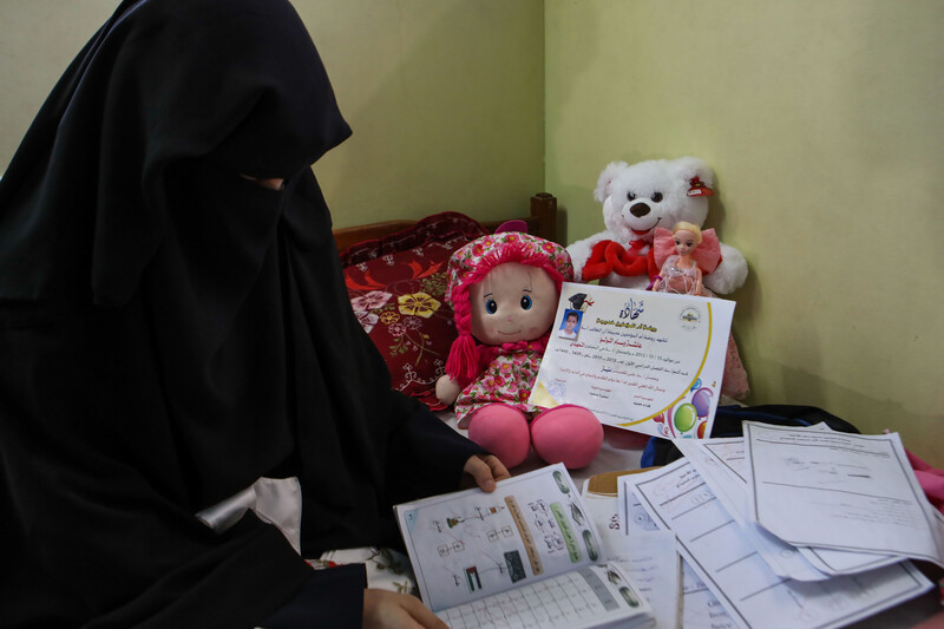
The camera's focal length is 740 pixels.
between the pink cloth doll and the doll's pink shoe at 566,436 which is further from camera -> the pink cloth doll
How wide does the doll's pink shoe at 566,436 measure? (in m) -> 0.11m
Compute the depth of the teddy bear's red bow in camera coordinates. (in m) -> 1.37m
